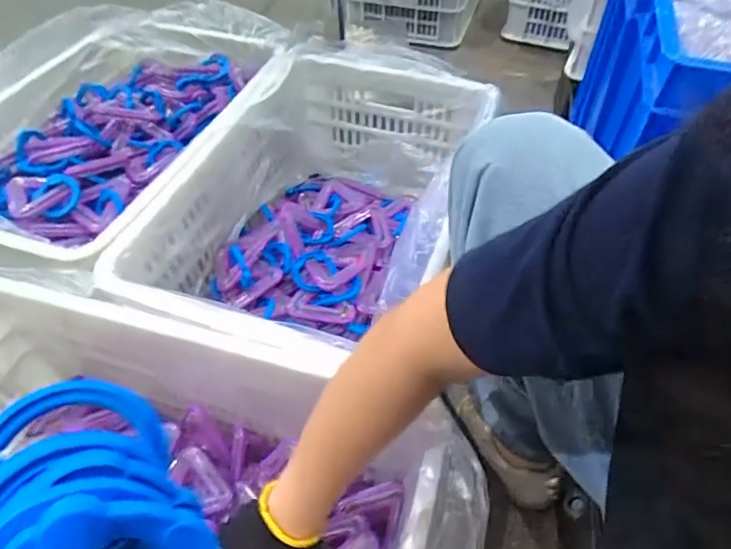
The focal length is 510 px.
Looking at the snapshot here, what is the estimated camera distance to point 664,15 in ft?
1.629

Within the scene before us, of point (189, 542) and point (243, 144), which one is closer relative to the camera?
point (189, 542)

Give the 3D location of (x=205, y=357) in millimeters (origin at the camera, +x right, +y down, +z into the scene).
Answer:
(-163, 84, 519)

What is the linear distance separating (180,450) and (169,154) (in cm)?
42.7

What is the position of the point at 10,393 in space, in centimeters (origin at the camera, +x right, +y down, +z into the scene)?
(-44.4, 14.9, 64.0)

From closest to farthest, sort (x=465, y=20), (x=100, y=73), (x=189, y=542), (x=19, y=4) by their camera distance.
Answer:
(x=189, y=542) < (x=100, y=73) < (x=19, y=4) < (x=465, y=20)

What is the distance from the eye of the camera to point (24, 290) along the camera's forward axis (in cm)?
53.9

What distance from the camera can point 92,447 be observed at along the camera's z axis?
163mm

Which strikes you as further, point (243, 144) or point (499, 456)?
point (243, 144)

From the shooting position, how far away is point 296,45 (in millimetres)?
827

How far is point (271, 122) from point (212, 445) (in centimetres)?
49.6

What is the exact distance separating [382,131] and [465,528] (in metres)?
0.685

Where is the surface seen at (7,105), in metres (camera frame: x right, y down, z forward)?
(-0.590, -0.278, 0.845)

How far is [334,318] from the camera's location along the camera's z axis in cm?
71.9

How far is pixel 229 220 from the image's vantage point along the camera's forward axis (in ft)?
2.636

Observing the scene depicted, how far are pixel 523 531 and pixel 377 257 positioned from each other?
0.427 metres

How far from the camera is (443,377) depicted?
35.2 cm

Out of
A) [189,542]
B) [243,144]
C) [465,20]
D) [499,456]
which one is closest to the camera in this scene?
[189,542]

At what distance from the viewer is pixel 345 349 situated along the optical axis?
493 millimetres

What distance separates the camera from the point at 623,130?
0.590 m

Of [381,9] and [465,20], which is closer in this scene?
[381,9]

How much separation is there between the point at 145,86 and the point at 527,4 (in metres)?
1.158

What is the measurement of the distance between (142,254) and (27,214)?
0.687ft
